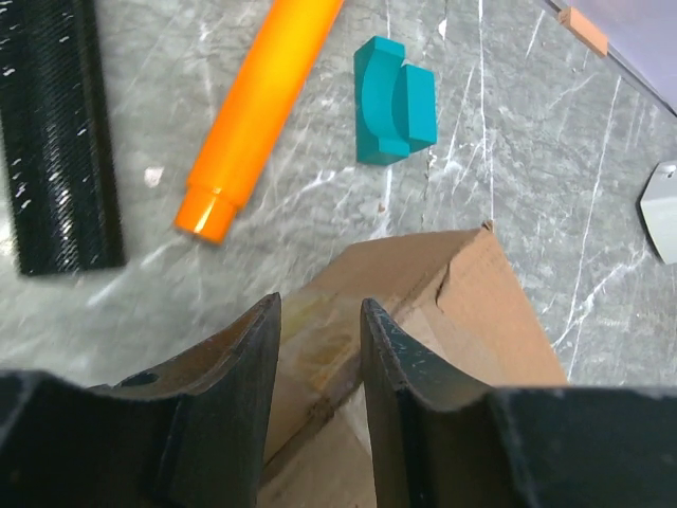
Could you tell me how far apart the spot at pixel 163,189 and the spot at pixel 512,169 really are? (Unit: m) Estimated: 0.29 m.
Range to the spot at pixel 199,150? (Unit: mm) Approximately 220 mm.
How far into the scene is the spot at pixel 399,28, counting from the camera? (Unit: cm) The camera is 30 cm from the spot at pixel 399,28.
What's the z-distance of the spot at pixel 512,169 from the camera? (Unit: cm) Looks like 36 cm.
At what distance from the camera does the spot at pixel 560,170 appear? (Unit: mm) The depth is 398 mm.
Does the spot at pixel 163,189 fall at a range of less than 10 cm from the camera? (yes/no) no
